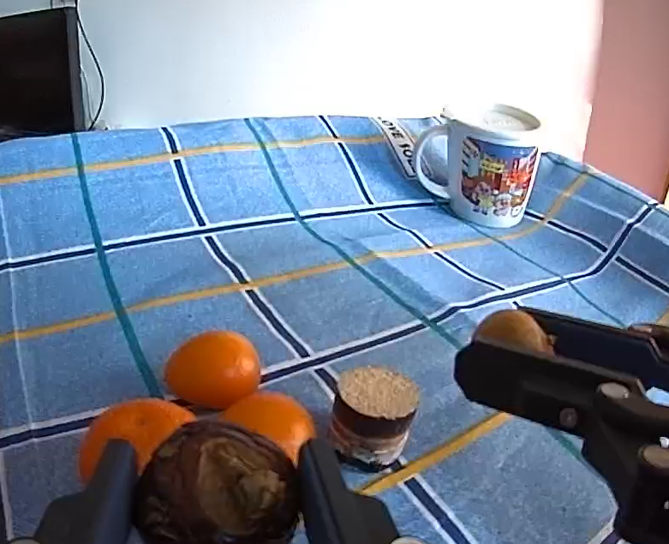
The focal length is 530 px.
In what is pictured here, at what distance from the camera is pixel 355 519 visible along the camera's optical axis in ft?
0.29

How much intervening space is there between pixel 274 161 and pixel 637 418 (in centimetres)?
38.1

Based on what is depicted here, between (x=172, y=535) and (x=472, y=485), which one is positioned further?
(x=472, y=485)

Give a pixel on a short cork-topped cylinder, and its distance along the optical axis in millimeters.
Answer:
[377, 426], 189 millimeters

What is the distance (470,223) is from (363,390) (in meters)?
0.31

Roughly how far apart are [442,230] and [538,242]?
9.4 centimetres

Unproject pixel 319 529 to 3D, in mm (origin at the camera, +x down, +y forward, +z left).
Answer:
(48, 91, 1)

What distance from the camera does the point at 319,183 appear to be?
44.4 cm

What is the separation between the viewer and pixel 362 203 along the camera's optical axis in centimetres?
45.4

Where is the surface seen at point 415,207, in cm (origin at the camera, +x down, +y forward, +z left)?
(-5.9, 47.5, -7.5)

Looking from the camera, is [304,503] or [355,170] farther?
[355,170]

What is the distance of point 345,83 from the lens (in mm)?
1235

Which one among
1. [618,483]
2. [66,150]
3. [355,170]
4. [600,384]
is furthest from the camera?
[355,170]

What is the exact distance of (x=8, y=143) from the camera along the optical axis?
349 millimetres

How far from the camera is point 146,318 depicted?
27.0 cm

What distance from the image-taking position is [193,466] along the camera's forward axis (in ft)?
0.33

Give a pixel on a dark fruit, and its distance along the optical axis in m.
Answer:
(217, 501), 0.097 m

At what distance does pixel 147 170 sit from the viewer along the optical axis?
1.260 feet

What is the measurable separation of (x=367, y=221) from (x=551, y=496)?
279mm
